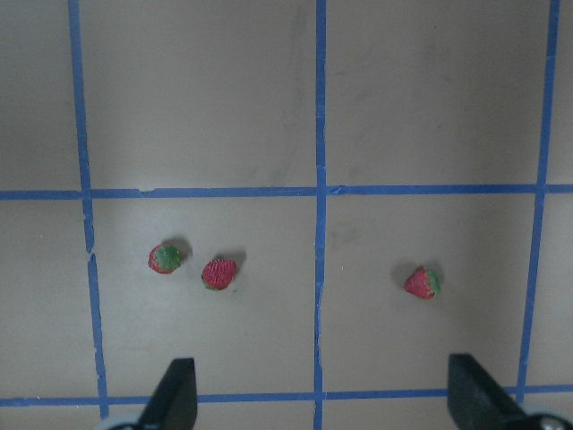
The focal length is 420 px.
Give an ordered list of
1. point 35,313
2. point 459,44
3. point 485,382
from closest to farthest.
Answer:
point 485,382, point 459,44, point 35,313

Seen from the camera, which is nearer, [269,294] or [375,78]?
[375,78]

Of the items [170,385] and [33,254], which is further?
[33,254]

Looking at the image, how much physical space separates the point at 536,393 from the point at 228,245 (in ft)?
1.32

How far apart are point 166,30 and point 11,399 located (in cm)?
44.1

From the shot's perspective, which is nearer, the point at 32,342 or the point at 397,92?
the point at 397,92

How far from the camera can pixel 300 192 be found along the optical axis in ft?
1.44

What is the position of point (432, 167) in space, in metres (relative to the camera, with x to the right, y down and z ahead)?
(0.153, -0.052, 0.439)

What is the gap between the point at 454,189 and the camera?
44.4 cm

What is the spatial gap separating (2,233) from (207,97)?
259 mm

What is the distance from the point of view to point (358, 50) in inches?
16.39

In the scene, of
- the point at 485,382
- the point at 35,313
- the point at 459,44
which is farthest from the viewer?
the point at 35,313

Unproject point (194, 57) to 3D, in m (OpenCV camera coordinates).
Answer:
(-0.092, -0.158, 0.412)

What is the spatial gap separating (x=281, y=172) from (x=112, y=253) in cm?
20.0

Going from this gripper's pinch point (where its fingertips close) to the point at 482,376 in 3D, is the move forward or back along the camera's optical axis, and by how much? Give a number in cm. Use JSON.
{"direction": "back", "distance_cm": 3.5}

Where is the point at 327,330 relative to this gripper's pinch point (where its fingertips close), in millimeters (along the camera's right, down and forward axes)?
(32, 70, 307)

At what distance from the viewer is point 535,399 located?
49.1 centimetres

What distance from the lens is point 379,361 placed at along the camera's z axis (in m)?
0.48

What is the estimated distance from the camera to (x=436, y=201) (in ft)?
1.46

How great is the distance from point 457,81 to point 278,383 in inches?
14.99

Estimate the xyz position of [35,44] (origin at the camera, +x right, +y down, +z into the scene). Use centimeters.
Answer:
(-24.7, -16.9, 40.5)

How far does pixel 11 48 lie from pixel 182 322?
1.068ft

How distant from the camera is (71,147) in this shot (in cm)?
42.3

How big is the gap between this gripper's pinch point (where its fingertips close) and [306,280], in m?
0.30

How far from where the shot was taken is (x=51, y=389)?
467 millimetres

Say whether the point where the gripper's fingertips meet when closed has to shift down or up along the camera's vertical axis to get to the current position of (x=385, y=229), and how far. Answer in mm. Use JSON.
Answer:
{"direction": "up", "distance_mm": 43}

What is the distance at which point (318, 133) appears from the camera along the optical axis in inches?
16.89
